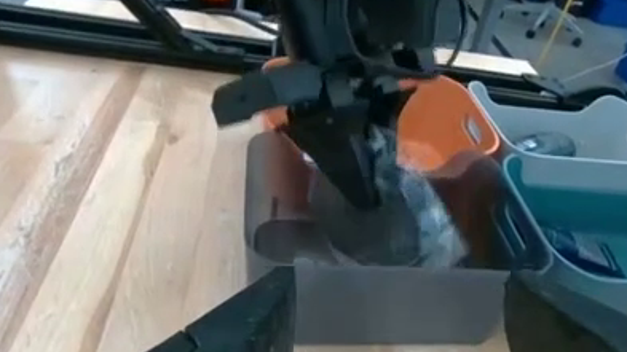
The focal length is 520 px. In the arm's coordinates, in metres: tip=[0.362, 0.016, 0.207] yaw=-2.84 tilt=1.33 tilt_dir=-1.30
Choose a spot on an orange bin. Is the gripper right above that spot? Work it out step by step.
Orange bin: pixel (445, 129)
Where the gripper would land: below the picture
Offset right in the picture ≈ 0.111 m
Offset up in the picture ≈ 0.396 m
Picture right, in the arm's axes = (cos(yaw), sin(yaw)) = (cos(-2.84), sin(-2.84)) = (-0.955, -0.297)
Picture up, in the arm's axes = (-sin(yaw), cos(yaw)) = (0.297, -0.955)
Move = offset right × picture right + offset up × picture up = 0.111 × (-0.955, -0.297) + 0.396 × (0.297, -0.955) = (0.012, -0.411) m
New position = tip + move = (0.362, 0.016) + (0.012, -0.411) = (0.374, -0.395) m
Length of the move = √(0.012² + (-0.411)²) = 0.411 m
Lined up (within 0.02 m)? 0.411 ≥ 0.02, so no
